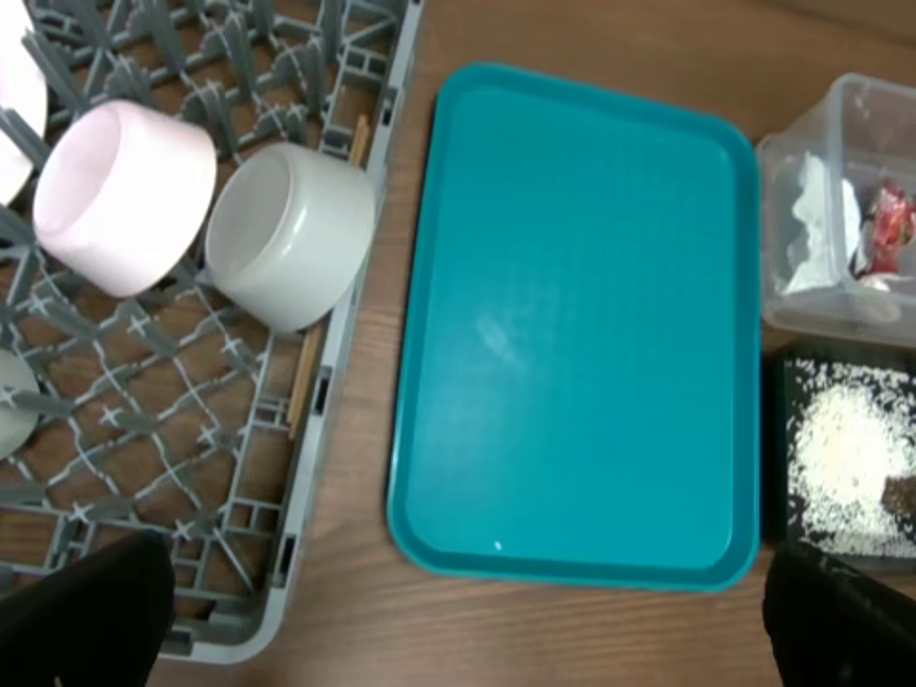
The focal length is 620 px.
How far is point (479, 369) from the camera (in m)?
0.48
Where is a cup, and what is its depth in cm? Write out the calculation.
Position in the image: (128, 174)
Edges: (75, 270), (172, 119)
Size in pixels = sqrt((172 - 75)^2 + (270 - 119)^2) = 179 px
Actual size ≈ 10.4 cm
Distance = focal length * actual size / size in pixels = 620 * 10.4 / 179 = 36.0 cm
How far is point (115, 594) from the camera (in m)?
0.08
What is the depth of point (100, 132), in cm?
35.2
